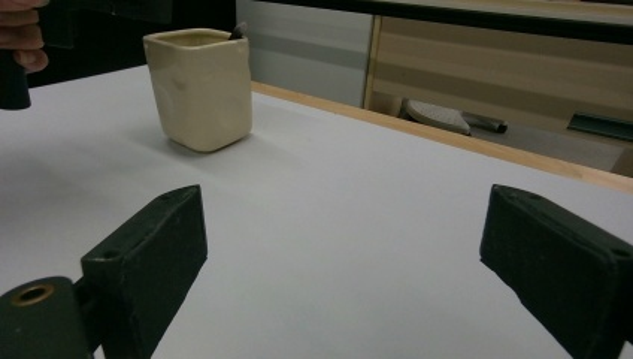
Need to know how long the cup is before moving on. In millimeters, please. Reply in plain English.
The length of the cup is about 136 mm.
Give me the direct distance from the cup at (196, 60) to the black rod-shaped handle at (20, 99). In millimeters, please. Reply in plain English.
The black rod-shaped handle at (20, 99) lies at a distance from the cup at (196, 60) of about 136 mm.
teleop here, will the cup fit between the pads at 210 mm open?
yes
